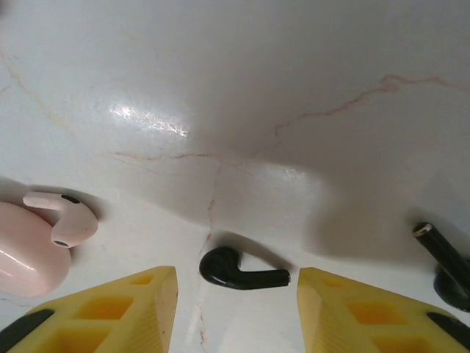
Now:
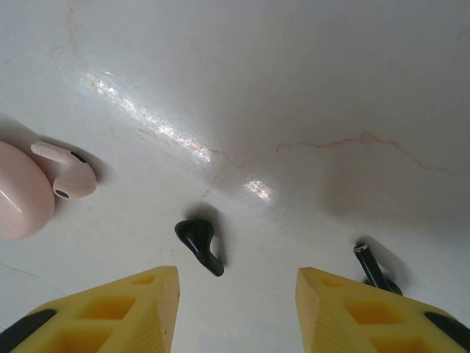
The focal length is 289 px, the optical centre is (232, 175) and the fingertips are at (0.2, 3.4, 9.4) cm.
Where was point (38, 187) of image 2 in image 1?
[44, 240]
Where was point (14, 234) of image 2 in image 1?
[38, 291]
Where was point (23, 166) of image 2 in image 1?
[24, 222]
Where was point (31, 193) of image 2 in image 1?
[37, 248]
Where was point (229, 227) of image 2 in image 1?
[251, 238]
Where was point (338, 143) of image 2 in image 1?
[353, 102]
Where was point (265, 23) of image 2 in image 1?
out of view
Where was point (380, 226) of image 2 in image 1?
[435, 192]
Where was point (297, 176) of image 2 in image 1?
[312, 158]
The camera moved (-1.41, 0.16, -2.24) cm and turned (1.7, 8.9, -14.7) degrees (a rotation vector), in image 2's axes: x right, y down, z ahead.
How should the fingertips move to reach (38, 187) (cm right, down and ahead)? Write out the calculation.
Same point in image 1: (44, 240)
Lens distortion: small
Without the rotation = (44, 240) rotated by (-1.7, -8.9, 14.7) degrees = (-42, 195)
Parallax in x = -42 - 38 = -80 px
Pixels from centre = -42 - 232 = -274 px
Depth = (focal length * move right - pixels from centre * move ahead) / parallax = (289 * (-1.41) - (-274) * (-2.24)) / (-80) = (-407.49 - 613.76) / (-80) = -1021.25 / (-80) = 12.8 cm
Right of the camera = (x - centre x) * depth / focal length = (38 - 232) * 12.8 / 289 = -8.6 cm
Down from the camera = (y - centre y) * depth / focal length = (187 - 175) * 12.8 / 289 = 0.5 cm
Offset = (right, down, depth) - fingertips = (-8.6, 0.5, 12.8) - (0.2, 3.4, 9.4) = (-8.8, -2.9, 3.4) cm
Would the fingertips close on that exact spot? no
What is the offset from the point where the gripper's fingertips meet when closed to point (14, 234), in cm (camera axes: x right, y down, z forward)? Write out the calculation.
Same point in image 1: (38, 291)
Lens distortion: small
Without the rotation = (38, 291) rotated by (-1.7, -8.9, 14.7) degrees = (-67, 250)
Parallax in x = -67 - 14 = -81 px
Pixels from centre = -67 - 232 = -299 px
Depth = (focal length * move right - pixels from centre * move ahead) / parallax = (289 * (-1.41) - (-299) * (-2.24)) / (-81) = (-407.49 - 669.76) / (-81) = -1077.25 / (-81) = 13.3 cm
Right of the camera ~ -10.2 cm
Down from the camera ~ 2.7 cm
Offset = (right, down, depth) - fingertips = (-10.2, 2.7, 13.3) - (0.2, 3.4, 9.4) = (-10.4, -0.7, 3.9) cm
Would the fingertips close on that exact spot? no
